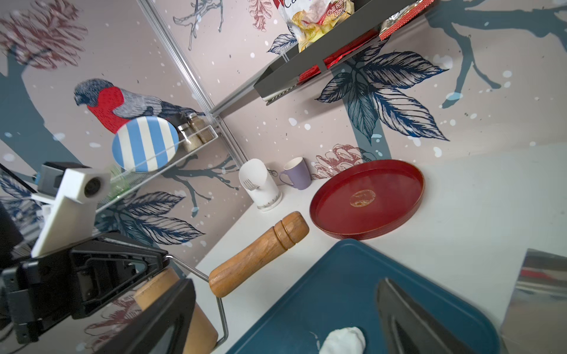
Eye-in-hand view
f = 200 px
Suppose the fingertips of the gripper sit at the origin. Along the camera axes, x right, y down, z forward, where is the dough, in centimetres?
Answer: 8.8, 17.3, 19.1
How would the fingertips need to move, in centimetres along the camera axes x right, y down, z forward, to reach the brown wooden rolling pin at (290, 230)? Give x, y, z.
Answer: 0.5, 0.1, 10.3
